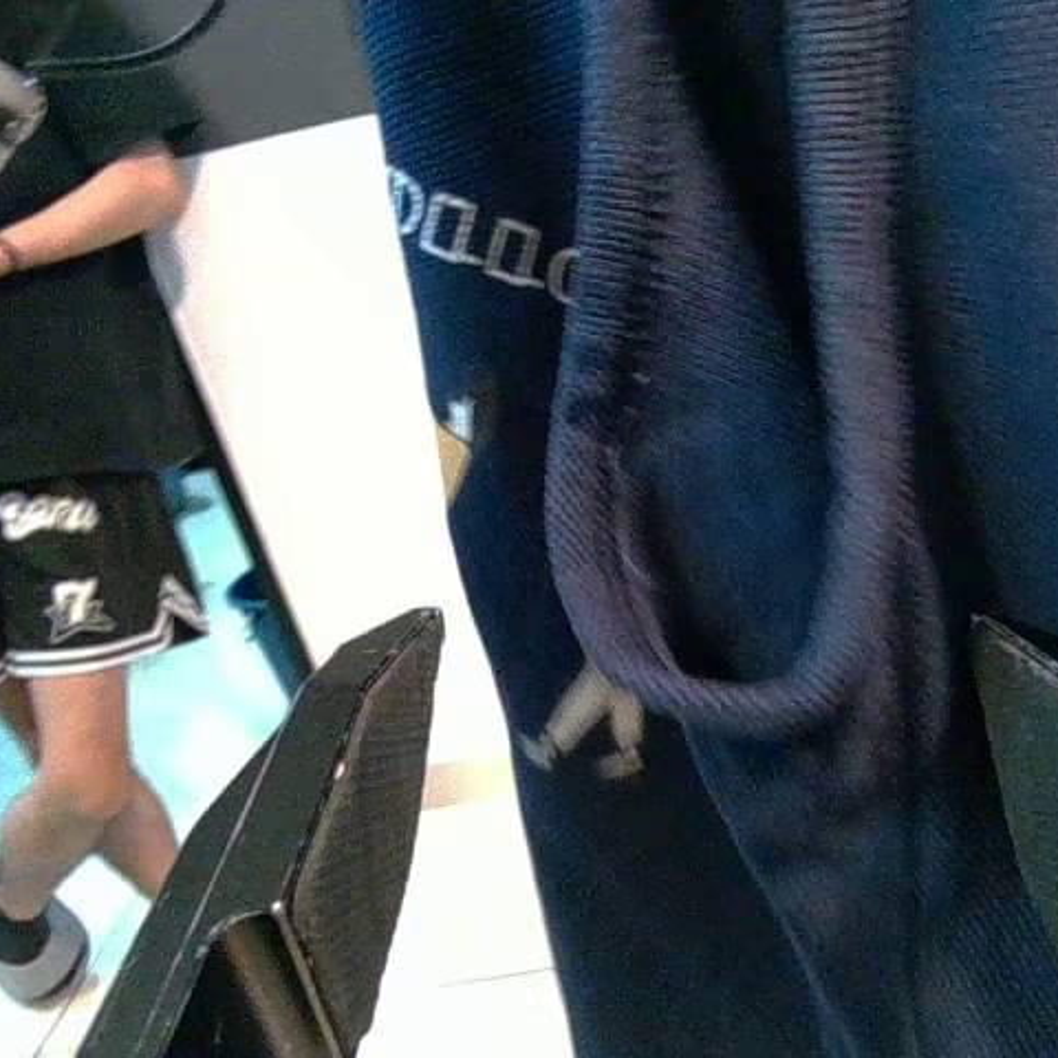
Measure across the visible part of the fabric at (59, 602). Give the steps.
True span ≈ 20.1 cm
Endpoints: (42, 481), (69, 673)
Apparent span = √((69 - 42)² + (673 - 481)²) = 194 px
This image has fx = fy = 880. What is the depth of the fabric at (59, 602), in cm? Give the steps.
Depth = focal length × true span / apparent span = 880 × 20.1 / 194 = 91.2 cm
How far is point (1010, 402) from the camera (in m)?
0.10
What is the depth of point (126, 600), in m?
0.93
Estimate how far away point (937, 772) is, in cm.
10.9
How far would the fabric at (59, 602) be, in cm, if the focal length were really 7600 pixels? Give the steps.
Depth = focal length × true span / apparent span = 7600 × 20.1 / 194 = 787.4 cm
